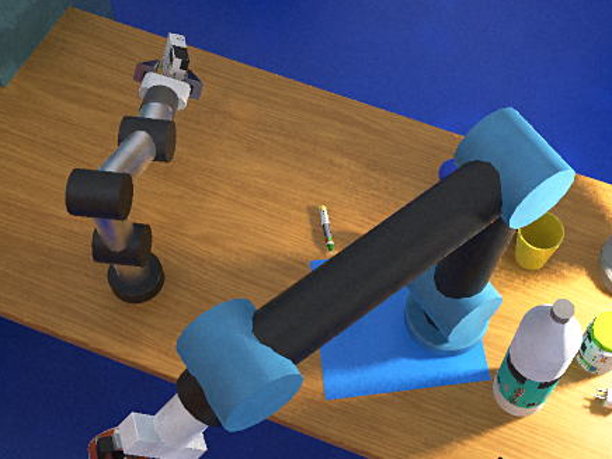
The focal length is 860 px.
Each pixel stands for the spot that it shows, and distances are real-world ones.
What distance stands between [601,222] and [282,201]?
0.58 m

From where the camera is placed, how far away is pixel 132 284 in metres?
1.45

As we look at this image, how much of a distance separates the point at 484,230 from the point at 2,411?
132.5cm

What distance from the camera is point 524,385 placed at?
4.104 ft

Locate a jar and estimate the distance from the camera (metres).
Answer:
[604,343], 1.305 metres

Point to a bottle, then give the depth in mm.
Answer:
[536,357], 1161 mm

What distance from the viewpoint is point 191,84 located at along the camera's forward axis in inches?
60.62

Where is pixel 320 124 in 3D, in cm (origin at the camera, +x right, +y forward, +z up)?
(2.9, 166.0, 20.2)

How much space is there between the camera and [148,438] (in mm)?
1074

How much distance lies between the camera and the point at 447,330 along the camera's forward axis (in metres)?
1.32

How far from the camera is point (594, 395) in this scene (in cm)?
135.8

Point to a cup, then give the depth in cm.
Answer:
(539, 237), 149.3 cm

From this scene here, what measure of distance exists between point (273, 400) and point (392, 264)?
0.22m

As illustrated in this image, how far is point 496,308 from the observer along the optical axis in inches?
53.27

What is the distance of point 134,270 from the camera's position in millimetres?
1417

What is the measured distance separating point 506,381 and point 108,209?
24.97 inches

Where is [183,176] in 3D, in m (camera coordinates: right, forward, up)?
(-0.223, 1.607, 0.098)
